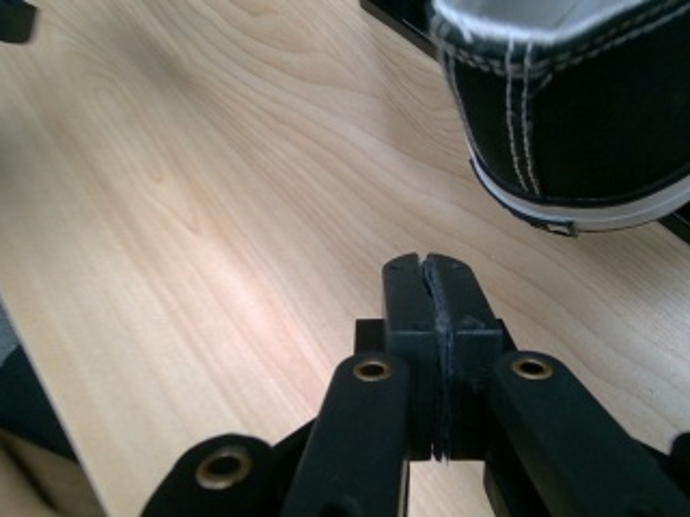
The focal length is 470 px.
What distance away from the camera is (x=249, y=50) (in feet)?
1.06

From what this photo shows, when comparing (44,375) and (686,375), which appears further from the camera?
(44,375)

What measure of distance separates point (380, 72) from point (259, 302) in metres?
0.16

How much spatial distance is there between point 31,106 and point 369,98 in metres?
0.26

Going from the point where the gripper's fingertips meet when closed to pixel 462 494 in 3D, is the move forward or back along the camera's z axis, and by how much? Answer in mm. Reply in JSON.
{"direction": "forward", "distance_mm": 94}

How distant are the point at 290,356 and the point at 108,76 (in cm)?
25.4

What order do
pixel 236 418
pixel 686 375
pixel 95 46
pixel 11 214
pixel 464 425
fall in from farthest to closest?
pixel 95 46
pixel 11 214
pixel 236 418
pixel 686 375
pixel 464 425

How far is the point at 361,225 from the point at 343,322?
0.178ft

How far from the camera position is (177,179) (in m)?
0.30

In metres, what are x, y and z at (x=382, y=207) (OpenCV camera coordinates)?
(0.021, -0.028, 0.259)

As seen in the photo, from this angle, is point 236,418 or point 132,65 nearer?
point 236,418

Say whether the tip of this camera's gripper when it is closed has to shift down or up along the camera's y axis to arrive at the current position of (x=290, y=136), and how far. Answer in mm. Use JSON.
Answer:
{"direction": "up", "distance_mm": 81}

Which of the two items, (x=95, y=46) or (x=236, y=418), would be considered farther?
(x=95, y=46)

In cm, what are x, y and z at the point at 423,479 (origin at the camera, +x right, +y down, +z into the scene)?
(3.6, 10.1, 21.1)

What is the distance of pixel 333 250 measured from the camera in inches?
10.20

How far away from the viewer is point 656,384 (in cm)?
19.5

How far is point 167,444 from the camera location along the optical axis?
0.827 feet

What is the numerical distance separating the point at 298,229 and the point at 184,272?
7.3cm

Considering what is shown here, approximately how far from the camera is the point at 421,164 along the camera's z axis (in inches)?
10.23

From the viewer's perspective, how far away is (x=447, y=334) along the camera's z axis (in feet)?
0.25

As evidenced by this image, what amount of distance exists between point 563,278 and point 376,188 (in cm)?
11.0

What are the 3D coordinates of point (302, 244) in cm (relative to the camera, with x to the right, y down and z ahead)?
(-2.3, -0.8, 26.6)

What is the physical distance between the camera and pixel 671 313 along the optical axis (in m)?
0.20

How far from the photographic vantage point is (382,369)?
72mm

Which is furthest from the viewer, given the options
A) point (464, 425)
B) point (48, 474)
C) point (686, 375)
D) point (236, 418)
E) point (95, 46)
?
point (95, 46)

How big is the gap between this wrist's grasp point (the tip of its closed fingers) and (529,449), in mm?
57

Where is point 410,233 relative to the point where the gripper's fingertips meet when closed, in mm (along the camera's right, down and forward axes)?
(17, -20, 138)
